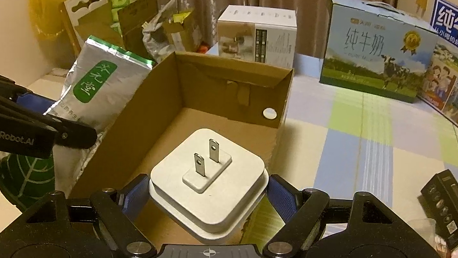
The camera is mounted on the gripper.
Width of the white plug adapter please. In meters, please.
0.056 metres.
